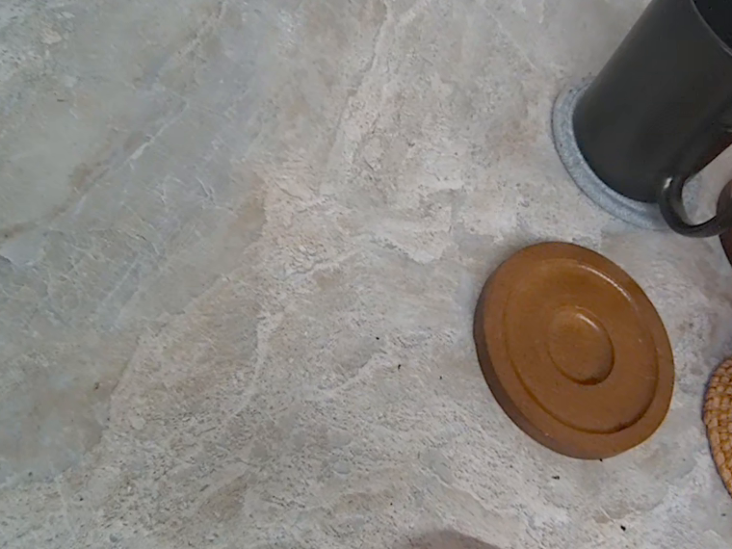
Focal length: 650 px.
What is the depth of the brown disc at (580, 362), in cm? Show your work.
Real span ≈ 10.8 cm
Opposite edges: (514, 254), (632, 446)
Span in the image = sqrt((632 - 514)^2 + (446 - 254)^2) = 225 px
Distance from the camera = focal length * real span / span in the image = 650 * 10.8 / 225 = 31.2 cm
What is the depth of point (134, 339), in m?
0.28
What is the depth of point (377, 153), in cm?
35.1
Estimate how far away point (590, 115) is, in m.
0.38
